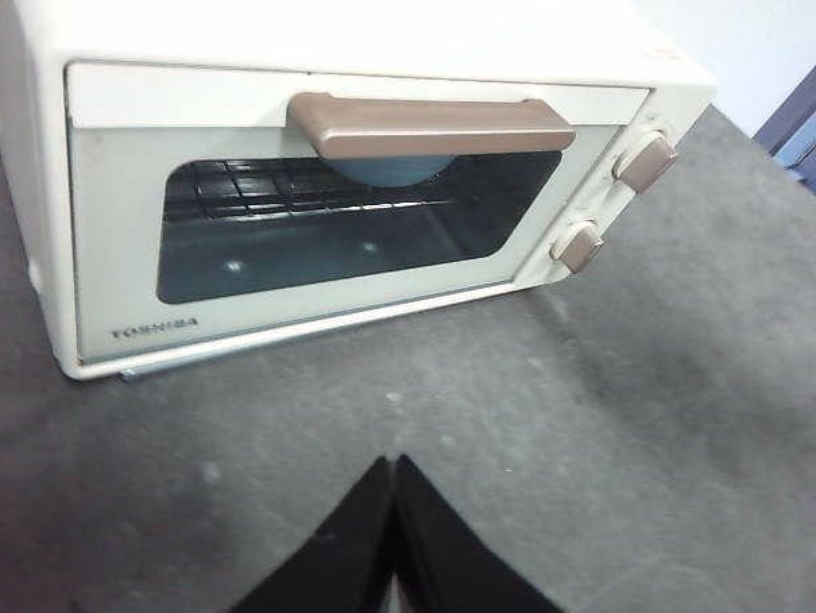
Question: How far ahead, along the approach direction, is the beige handle located at (433, 126) from the gripper fingers? Reply in plain English.
Answer: That'd be 0.151 metres.

Question: what's the side-to-side gap from the fingers to the beige handle located at (433, 126)
Reply in plain English.
Answer: Roughly 0.015 metres to the right for the beige handle located at (433, 126).

Question: Determine if the end effector, advanced 0.3 metres along its pointing direction, would still be short of the bowl located at (393, 172).
Answer: no

Question: According to the camera on the gripper, do we move up or down to point at the beige handle located at (433, 126)? Reply in plain English.
Answer: Up.

